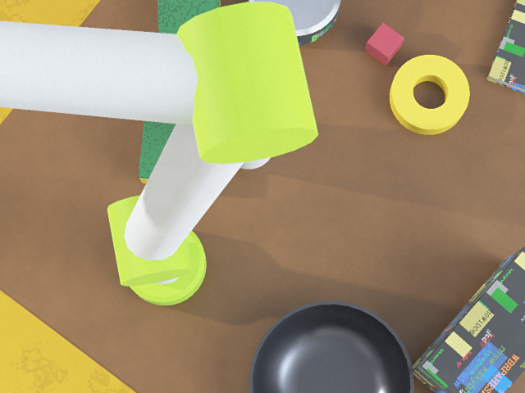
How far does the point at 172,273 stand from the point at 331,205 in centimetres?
21.4

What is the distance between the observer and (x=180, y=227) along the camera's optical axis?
738mm

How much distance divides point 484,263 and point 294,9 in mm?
284

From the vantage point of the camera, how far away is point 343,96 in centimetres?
105.3

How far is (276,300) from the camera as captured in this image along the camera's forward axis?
101.7 cm

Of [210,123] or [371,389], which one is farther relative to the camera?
[371,389]

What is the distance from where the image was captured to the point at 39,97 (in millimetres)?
543

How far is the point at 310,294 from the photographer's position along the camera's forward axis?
1.018m

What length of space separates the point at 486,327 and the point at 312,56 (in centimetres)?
30.1

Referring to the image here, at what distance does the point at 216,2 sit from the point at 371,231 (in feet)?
0.820

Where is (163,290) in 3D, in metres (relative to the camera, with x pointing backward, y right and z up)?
(-0.984, -0.085, -0.081)

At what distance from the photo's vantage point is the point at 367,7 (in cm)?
107.0

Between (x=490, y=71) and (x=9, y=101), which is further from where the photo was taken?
(x=490, y=71)

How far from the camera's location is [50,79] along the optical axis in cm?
53.6

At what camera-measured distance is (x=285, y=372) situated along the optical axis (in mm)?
999

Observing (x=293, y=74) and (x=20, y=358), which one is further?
(x=20, y=358)

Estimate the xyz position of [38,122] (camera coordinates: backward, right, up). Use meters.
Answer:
(-1.049, -0.204, 0.068)

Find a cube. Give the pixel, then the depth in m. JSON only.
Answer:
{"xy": [384, 43], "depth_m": 1.037}
